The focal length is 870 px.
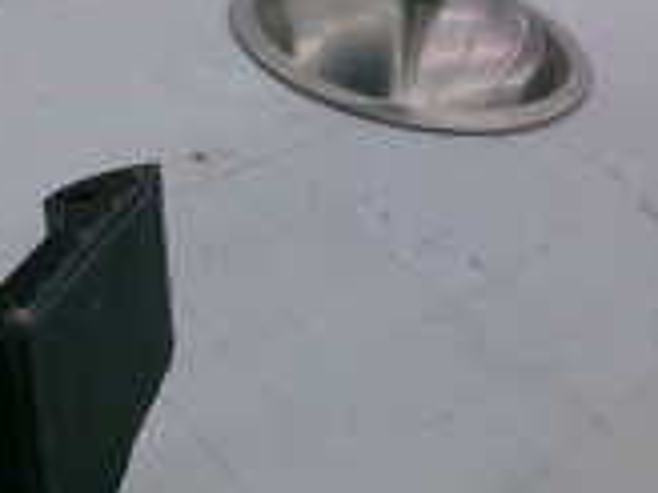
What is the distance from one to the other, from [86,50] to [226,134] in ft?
0.224

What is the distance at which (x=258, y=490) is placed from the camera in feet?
0.602

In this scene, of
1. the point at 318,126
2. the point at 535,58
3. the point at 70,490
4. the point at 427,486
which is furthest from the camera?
the point at 535,58

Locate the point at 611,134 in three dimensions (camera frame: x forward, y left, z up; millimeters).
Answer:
(315, -105, 42)

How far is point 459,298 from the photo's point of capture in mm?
236

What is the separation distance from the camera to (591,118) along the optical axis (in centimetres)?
32.4

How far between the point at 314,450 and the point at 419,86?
0.161m

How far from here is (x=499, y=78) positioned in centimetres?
32.8

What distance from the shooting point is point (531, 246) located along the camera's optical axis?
258 mm

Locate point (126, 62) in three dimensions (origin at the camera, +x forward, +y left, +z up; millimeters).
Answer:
(305, 71, 65)

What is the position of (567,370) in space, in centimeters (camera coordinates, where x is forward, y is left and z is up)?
(22.1, -6.1, -3.1)

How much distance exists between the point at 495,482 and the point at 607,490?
0.026 m

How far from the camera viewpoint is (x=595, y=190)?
28.6 centimetres

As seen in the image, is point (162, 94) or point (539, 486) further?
point (162, 94)

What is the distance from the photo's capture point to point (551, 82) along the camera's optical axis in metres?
0.335

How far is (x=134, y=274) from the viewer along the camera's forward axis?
0.299 ft

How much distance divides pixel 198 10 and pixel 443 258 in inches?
6.29

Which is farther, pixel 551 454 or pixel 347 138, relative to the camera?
pixel 347 138

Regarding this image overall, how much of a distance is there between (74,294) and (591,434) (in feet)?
0.523

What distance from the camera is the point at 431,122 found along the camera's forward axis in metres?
0.298

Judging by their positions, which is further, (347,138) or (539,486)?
(347,138)

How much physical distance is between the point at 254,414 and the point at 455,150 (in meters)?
0.131

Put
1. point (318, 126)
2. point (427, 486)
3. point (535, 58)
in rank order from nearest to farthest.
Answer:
point (427, 486) < point (318, 126) < point (535, 58)
